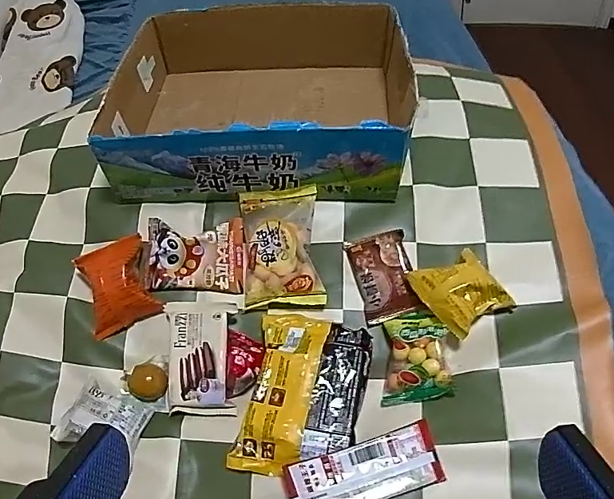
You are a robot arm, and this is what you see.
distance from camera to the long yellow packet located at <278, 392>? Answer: 43.0 cm.
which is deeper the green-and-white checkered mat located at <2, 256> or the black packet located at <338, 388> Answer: The green-and-white checkered mat.
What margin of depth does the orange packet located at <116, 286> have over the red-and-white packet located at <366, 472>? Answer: 9.5 cm.
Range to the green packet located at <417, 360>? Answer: 44.2 cm.
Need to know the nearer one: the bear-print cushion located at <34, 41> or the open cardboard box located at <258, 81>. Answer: The open cardboard box.
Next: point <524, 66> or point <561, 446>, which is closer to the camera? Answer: Point <561, 446>.
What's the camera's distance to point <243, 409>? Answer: 44.6 cm.
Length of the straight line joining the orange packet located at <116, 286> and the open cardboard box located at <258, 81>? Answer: 33.9 cm.
